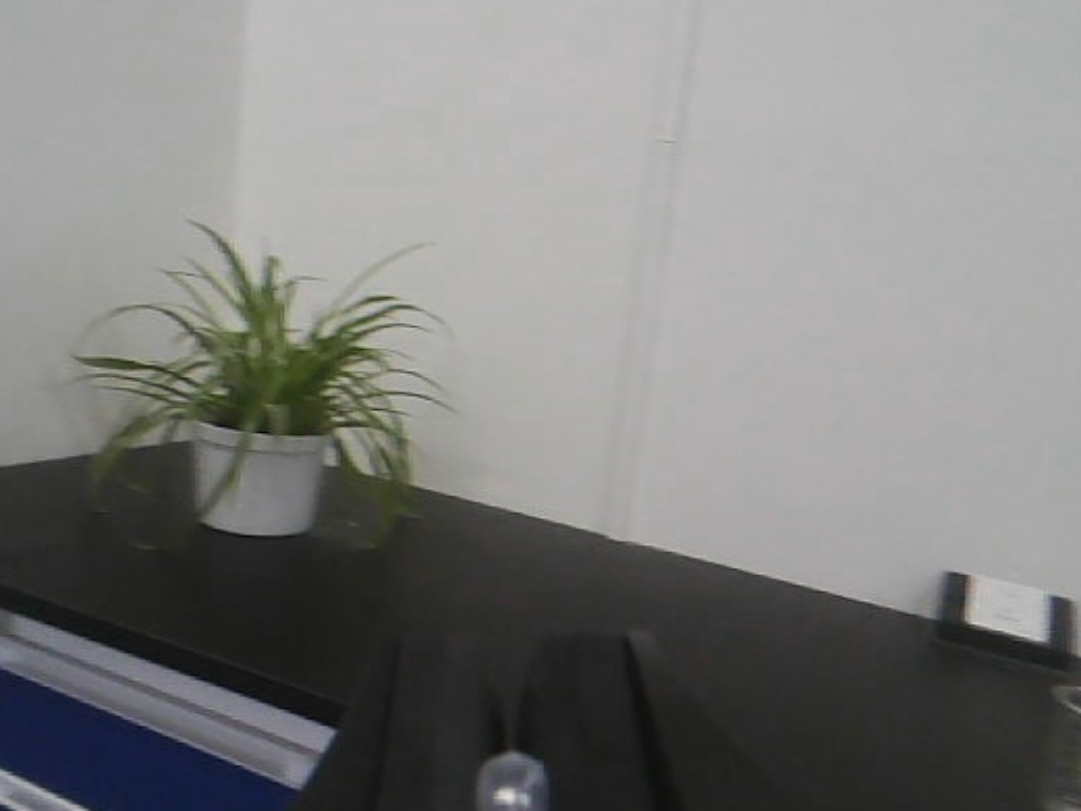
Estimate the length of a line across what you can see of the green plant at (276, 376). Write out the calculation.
Physical span ≈ 53.3 cm
Edges: (77, 355), (438, 393)
Span in pixels = √((438 - 77)² + (393 - 355)²) = 363 px
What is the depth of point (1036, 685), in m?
1.14
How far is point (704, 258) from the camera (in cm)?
142.4
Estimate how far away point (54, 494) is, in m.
1.31
